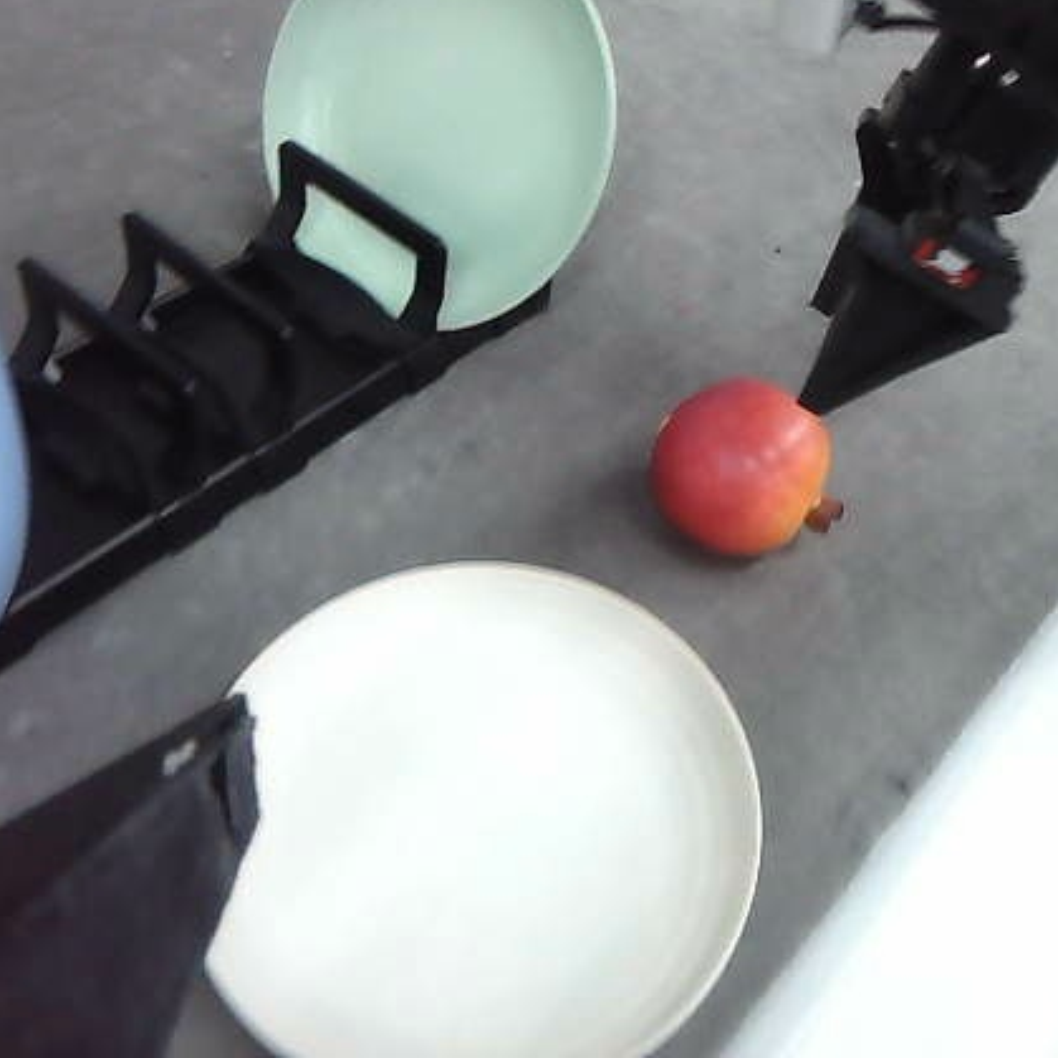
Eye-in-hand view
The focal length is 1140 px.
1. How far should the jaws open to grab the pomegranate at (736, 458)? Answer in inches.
My estimate is 3.2 inches.
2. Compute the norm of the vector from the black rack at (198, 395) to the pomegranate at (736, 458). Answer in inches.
I get 8.7 inches.
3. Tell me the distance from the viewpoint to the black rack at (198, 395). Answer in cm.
About 45.4 centimetres.
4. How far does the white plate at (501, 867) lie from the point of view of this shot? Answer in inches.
The white plate at (501, 867) sits about 16.5 inches away.
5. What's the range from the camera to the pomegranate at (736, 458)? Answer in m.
0.495 metres or so.
